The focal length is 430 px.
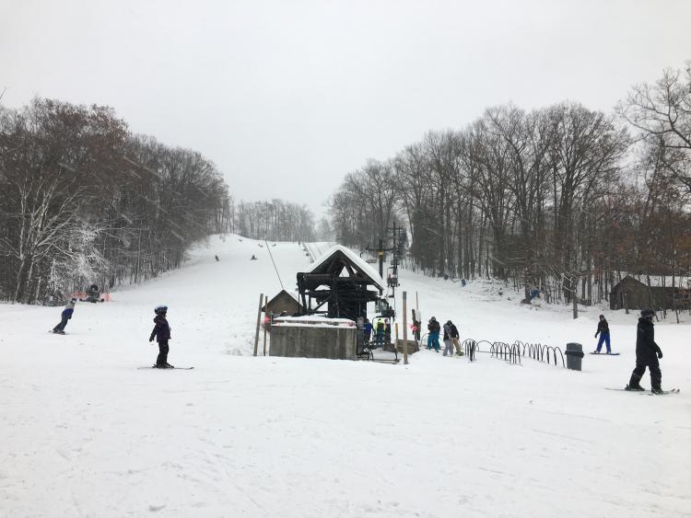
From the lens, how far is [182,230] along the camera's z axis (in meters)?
55.3

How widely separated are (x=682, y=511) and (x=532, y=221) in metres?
47.8

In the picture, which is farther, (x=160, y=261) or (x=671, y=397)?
(x=160, y=261)

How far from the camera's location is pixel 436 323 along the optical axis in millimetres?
18516

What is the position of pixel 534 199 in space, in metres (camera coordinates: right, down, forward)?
(20.93, -6.62, 47.12)

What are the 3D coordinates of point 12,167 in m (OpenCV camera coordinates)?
(-22.46, -6.15, 28.75)

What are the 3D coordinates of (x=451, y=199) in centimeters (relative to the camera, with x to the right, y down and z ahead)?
(1388, -781, 5559)

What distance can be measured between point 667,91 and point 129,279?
5664 cm

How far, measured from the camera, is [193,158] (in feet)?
193

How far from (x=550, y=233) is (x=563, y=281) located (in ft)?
16.3

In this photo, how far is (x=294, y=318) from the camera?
1519 cm

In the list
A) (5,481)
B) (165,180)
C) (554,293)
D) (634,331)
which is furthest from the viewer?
(165,180)

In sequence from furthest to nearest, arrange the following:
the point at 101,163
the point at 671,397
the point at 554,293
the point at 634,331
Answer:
the point at 554,293, the point at 101,163, the point at 634,331, the point at 671,397

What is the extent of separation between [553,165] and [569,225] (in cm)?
724

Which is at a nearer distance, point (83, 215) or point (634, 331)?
point (634, 331)

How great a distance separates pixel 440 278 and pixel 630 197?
23.3 m

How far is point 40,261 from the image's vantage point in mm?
30453

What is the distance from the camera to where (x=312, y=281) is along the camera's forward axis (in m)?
18.6

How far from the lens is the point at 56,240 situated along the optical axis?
98.8 ft

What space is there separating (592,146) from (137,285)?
50.5 metres

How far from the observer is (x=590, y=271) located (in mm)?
35969

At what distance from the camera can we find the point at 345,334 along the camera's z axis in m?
14.8

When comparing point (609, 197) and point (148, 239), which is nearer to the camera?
point (609, 197)
